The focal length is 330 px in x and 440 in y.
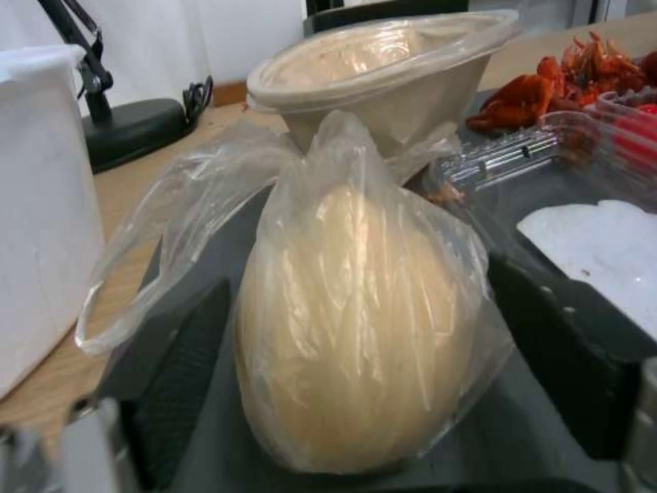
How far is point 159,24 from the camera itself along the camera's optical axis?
49.4cm

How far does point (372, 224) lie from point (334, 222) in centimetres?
1.1

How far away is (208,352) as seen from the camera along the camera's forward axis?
0.108m

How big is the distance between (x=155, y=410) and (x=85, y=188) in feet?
0.457

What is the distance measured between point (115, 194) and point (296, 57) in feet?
0.632

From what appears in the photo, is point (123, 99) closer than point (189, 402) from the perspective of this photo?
No

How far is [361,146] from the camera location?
0.375 ft

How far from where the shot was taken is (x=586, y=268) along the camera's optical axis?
0.139m

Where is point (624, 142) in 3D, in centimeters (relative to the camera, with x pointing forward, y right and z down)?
(18.4, 16.5, -4.6)

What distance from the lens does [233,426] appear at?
11.8 centimetres

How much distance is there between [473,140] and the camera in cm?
26.6

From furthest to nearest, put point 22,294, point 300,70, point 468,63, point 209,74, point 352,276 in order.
point 209,74, point 300,70, point 468,63, point 22,294, point 352,276

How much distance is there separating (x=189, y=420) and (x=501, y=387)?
3.97 inches

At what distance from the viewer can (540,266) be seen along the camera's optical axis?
0.148 meters

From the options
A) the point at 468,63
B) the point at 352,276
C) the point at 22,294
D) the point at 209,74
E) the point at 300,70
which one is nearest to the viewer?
the point at 352,276

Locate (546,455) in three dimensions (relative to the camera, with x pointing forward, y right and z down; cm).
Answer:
(9.6, 6.4, 4.4)

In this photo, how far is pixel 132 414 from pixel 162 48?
1.803 ft

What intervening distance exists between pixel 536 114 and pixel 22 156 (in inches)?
11.27

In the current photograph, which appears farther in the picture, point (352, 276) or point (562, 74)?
point (562, 74)

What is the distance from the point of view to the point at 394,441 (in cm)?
8.8

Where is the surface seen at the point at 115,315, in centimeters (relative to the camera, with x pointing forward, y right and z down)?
(17.5, -11.2, 2.5)

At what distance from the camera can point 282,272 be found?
9.1 cm

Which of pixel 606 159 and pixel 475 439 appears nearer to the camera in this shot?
pixel 475 439
